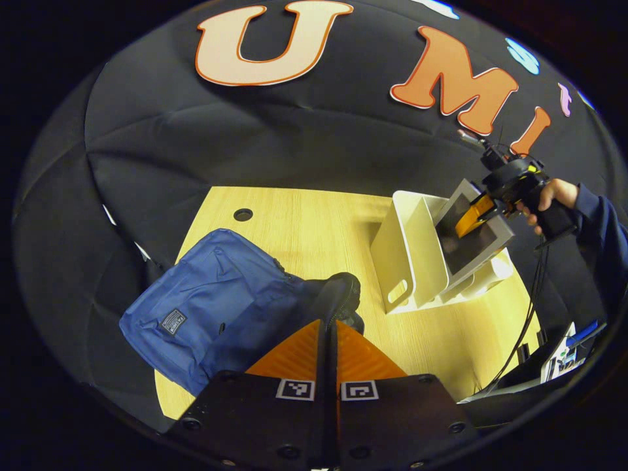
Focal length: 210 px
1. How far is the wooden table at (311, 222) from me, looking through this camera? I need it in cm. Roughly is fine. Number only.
60
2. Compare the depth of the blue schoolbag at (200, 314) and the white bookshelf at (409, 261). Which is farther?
white bookshelf
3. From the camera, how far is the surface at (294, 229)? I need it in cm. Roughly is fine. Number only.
57
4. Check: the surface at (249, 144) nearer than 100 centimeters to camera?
yes
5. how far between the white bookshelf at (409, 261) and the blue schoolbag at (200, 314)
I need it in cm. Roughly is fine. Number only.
38
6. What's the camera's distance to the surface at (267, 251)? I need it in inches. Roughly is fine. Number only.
20
